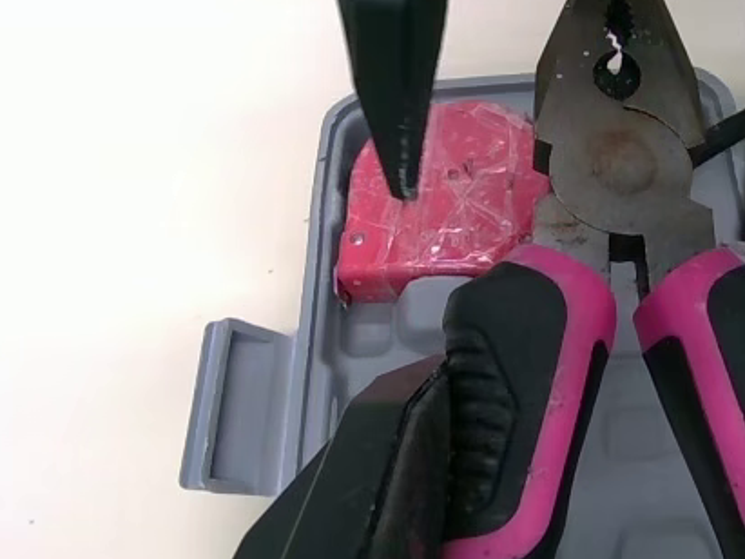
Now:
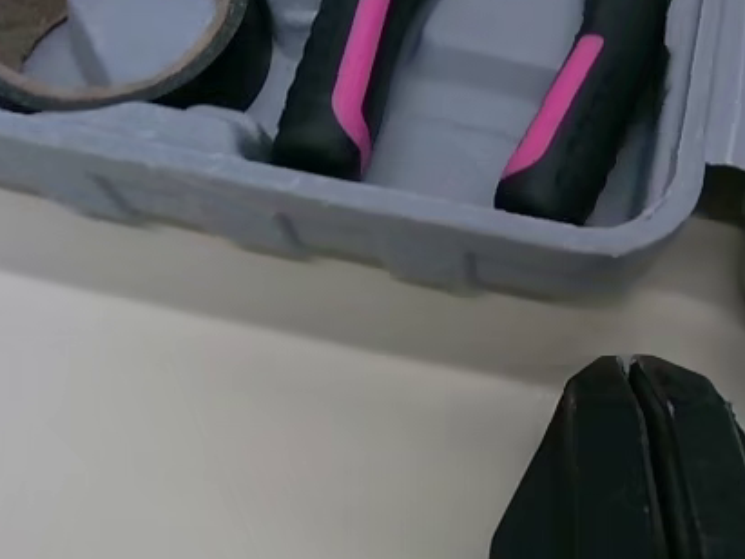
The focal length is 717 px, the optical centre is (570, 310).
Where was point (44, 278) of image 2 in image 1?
out of view
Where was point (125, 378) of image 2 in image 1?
out of view
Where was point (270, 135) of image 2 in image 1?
out of view
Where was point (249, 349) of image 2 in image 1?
out of view
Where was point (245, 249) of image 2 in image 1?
out of view
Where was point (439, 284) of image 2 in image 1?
out of view
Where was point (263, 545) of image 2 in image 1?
out of view
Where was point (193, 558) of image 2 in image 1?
out of view
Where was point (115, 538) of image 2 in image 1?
out of view
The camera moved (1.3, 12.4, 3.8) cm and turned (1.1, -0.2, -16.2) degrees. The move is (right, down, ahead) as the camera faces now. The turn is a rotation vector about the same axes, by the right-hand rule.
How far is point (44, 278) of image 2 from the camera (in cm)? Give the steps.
In image 1: out of view, so can't triangulate
Depth by eye ≈ 10.1 cm
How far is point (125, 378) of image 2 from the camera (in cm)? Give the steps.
In image 1: out of view, so can't triangulate
Depth by eye ≈ 9.7 cm
